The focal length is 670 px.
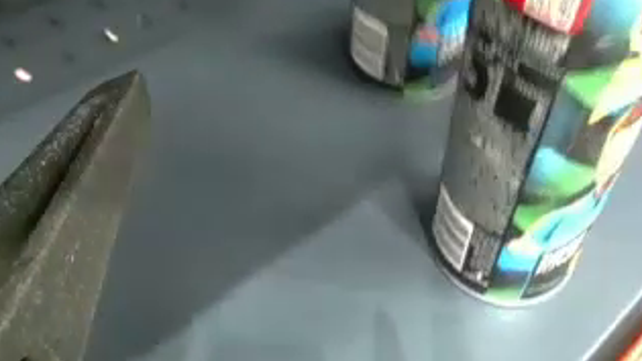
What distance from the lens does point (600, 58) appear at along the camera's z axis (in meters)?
0.182

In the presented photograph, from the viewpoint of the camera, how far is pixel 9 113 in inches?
14.91

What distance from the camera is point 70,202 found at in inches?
3.75

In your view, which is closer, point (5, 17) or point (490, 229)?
point (490, 229)

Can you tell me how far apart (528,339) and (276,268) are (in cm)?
11.5

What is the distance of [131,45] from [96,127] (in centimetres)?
31.4

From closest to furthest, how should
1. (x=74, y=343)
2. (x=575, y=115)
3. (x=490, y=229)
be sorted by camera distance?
(x=74, y=343), (x=575, y=115), (x=490, y=229)

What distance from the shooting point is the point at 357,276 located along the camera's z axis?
0.305 metres

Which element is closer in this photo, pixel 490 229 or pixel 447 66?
pixel 490 229

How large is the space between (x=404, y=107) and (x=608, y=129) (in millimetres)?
171

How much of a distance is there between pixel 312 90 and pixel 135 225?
12.5 centimetres

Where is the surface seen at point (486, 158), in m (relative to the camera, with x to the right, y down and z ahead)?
(0.060, -0.008, 0.236)

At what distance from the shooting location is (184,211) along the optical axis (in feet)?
1.082

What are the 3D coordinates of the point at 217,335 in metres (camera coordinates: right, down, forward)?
(-0.043, 0.065, 0.288)

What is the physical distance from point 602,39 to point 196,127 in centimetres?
23.8

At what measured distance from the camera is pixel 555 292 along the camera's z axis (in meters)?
0.299

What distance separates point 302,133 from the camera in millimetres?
361

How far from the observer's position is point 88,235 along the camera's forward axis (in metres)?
0.101

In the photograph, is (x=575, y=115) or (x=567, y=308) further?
(x=567, y=308)

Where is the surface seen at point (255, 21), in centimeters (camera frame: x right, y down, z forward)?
(-4.1, -10.3, 42.5)

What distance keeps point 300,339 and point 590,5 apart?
0.591ft

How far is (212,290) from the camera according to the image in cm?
30.2

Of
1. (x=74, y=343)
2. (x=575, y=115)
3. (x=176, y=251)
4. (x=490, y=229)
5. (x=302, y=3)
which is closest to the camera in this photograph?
(x=74, y=343)
